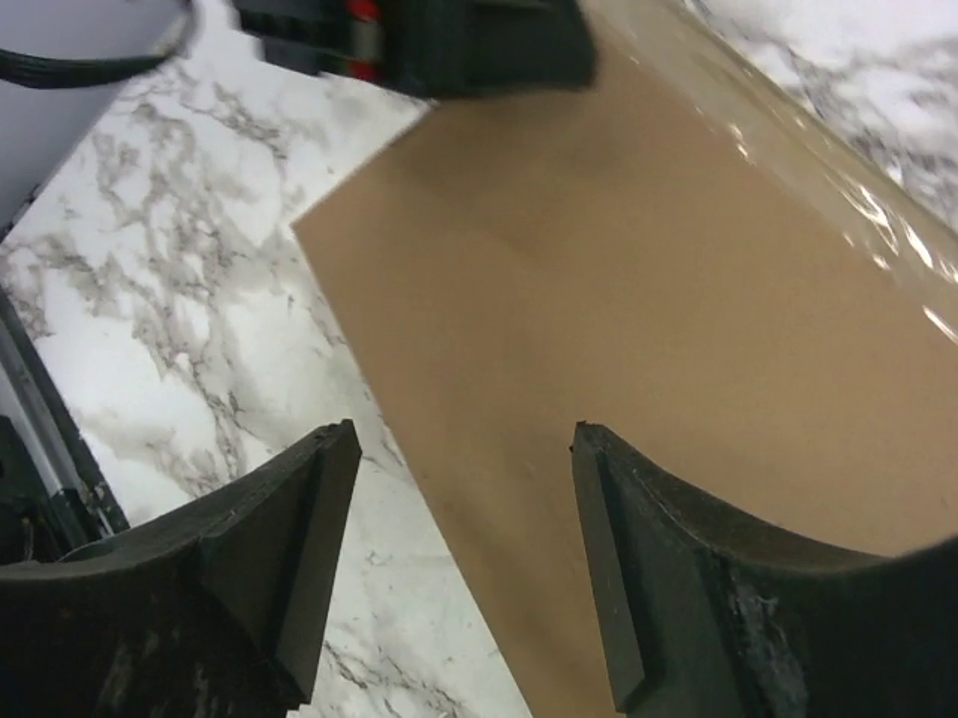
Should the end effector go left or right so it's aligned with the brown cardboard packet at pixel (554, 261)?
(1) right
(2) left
(1)
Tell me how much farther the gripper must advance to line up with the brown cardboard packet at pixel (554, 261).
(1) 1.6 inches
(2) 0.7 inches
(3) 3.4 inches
(3)
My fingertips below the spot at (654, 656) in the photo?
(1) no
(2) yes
(1)
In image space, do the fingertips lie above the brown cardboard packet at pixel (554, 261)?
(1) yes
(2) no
(2)
